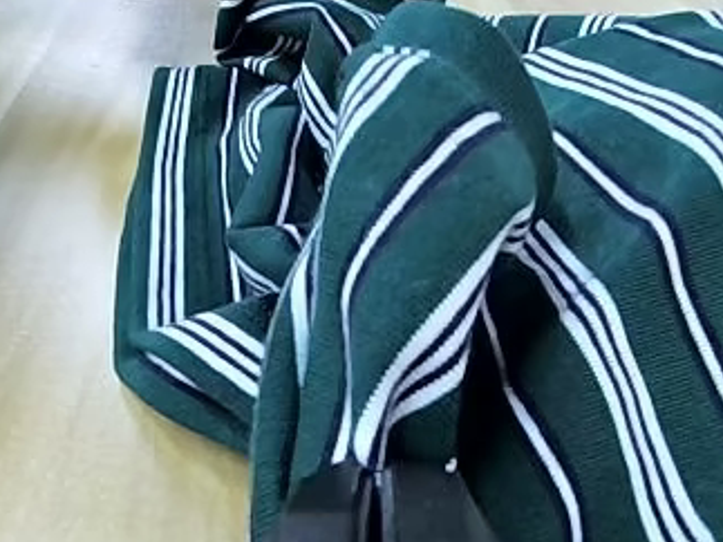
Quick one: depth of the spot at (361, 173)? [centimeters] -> roughly 10.9 cm
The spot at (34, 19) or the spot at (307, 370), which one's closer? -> the spot at (307, 370)
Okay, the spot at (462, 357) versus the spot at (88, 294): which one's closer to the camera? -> the spot at (462, 357)
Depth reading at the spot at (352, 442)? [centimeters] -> roughly 9.2 cm
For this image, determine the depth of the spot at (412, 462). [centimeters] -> roughly 9.2 cm
